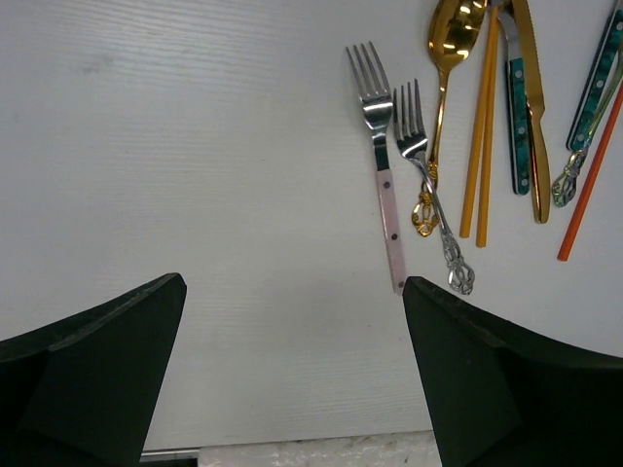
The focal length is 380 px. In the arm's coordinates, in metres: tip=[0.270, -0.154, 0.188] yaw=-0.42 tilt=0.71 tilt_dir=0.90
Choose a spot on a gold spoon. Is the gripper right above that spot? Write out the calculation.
Gold spoon: pixel (458, 18)
Spot straight below the gripper: (259, 219)
Gap right in the picture ≈ 0.146 m
Gap up in the picture ≈ 0.152 m
Picture right, in the arm's axes = (cos(yaw), sin(yaw)) = (cos(-0.42), sin(-0.42)) = (0.913, -0.408)
Picture up, in the arm's axes = (-sin(yaw), cos(yaw)) = (0.408, 0.913)
Move = gap right × picture right + gap up × picture up = 0.146 × (0.913, -0.408) + 0.152 × (0.408, 0.913) = (0.195, 0.079) m
New position = tip + move = (0.270, -0.154) + (0.195, 0.079) = (0.465, -0.075) m
Distance to move = √(0.195² + 0.079²) = 0.210 m
Lined up (within 0.02 m)? 0.210 ≥ 0.02, so no
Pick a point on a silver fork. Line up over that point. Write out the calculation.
Silver fork: pixel (410, 131)
Spot straight below the gripper: (259, 219)
Gap right in the picture ≈ 0.126 m
Gap up in the picture ≈ 0.072 m
Picture right, in the arm's axes = (cos(yaw), sin(yaw)) = (cos(-0.42), sin(-0.42)) = (0.913, -0.408)
Picture up, in the arm's axes = (-sin(yaw), cos(yaw)) = (0.408, 0.913)
Move = gap right × picture right + gap up × picture up = 0.126 × (0.913, -0.408) + 0.072 × (0.408, 0.913) = (0.144, 0.014) m
New position = tip + move = (0.270, -0.154) + (0.144, 0.014) = (0.414, -0.140) m
Distance to move = √(0.144² + 0.014²) = 0.145 m
Lined up before moving (within 0.02 m)? 0.145 ≥ 0.02, so no
